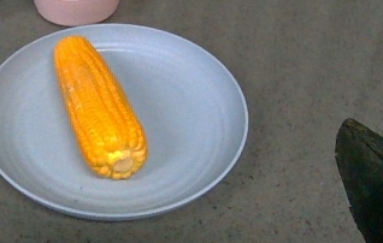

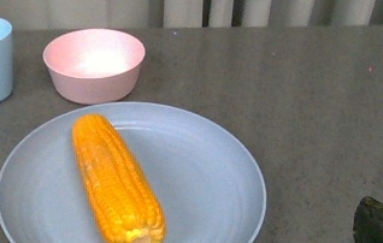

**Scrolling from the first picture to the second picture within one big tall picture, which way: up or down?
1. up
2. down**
1

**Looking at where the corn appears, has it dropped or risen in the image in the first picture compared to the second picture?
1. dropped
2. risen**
2

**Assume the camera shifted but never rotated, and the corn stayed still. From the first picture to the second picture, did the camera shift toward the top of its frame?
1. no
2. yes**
2

